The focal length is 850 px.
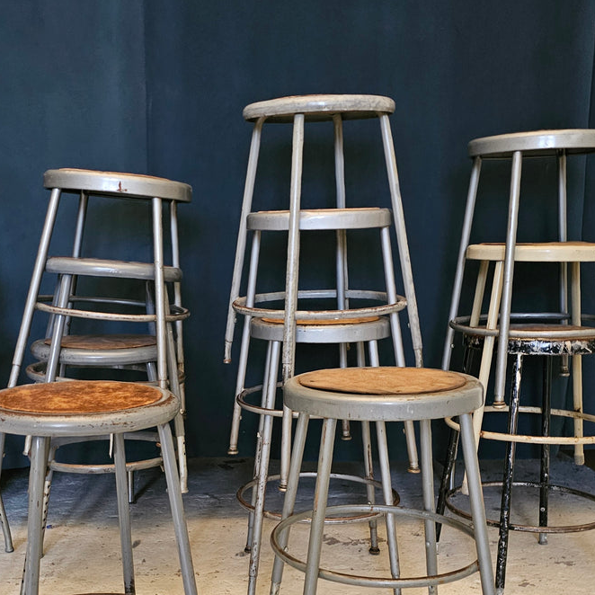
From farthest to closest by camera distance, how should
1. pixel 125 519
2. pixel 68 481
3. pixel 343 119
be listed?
1. pixel 68 481
2. pixel 343 119
3. pixel 125 519

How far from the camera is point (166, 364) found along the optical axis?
7.40 ft

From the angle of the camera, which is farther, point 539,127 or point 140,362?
point 539,127

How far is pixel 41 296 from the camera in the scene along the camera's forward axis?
2.52m

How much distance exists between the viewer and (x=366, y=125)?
2.96 metres

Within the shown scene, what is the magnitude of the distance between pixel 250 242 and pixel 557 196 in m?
1.06

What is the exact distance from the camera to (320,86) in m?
2.93

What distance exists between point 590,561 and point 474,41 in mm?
1706

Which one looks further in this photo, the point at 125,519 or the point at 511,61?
the point at 511,61

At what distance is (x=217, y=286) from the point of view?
9.69 feet

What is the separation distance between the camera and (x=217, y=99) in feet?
9.52

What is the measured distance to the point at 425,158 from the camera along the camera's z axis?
2.97 metres

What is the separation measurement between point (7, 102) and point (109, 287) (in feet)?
2.29

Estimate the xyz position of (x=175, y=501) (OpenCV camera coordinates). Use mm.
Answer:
(-221, 370, 1509)

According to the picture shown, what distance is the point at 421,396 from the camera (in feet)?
4.89

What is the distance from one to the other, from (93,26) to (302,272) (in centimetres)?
107

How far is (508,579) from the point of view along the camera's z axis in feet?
7.73

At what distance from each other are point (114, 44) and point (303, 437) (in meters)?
1.71

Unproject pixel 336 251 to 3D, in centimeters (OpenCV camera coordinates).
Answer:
(13, -15, 281)

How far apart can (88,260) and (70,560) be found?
0.89m

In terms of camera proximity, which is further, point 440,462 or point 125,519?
point 440,462

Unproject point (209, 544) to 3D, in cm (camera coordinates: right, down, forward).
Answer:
(-27, 76, 255)

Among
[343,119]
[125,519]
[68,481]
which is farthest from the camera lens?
[68,481]
